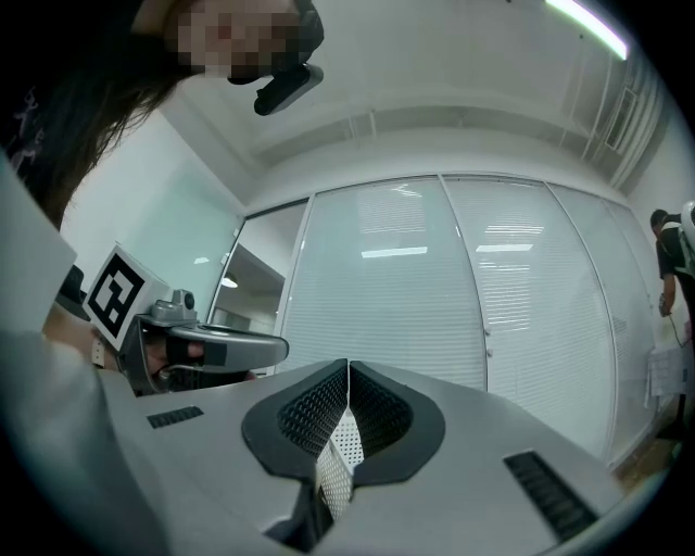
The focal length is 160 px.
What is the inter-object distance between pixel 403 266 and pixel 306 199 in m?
1.06

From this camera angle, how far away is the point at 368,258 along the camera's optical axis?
92.7cm

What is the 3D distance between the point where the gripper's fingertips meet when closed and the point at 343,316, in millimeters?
733

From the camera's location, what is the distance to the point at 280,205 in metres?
1.44

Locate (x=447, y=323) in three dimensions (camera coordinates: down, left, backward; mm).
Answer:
(208, -460, -669)

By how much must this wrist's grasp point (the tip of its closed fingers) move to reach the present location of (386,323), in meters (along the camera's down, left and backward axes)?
(0.163, -0.190, -0.647)

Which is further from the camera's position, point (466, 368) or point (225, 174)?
point (225, 174)

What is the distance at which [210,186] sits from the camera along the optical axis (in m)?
1.16

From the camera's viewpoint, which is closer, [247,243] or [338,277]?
[338,277]

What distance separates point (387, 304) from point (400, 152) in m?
1.46

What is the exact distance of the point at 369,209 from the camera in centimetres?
109.0

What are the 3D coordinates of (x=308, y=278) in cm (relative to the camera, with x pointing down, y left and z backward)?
(0.5, 23.5, -98.4)

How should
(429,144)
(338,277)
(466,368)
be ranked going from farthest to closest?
(429,144) > (338,277) > (466,368)

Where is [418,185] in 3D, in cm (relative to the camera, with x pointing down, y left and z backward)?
(-69.2, -53.2, -107.6)

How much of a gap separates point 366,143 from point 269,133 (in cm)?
118.3

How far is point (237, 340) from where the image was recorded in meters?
0.11

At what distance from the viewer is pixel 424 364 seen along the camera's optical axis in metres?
0.63

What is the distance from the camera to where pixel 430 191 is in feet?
3.35

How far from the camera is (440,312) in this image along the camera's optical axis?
2.298ft

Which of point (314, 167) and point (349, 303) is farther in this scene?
point (314, 167)

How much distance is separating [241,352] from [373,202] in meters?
1.20

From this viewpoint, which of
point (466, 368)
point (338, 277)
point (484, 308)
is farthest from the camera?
point (338, 277)

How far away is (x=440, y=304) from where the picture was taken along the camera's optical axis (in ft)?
2.34

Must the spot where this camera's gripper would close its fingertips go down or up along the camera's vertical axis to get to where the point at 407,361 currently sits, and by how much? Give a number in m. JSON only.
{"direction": "down", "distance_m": 0.315}

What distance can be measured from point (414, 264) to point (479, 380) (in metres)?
0.64

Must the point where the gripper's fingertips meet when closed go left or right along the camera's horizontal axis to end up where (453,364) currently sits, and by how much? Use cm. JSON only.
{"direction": "right", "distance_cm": 46.5}

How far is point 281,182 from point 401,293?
5.664ft
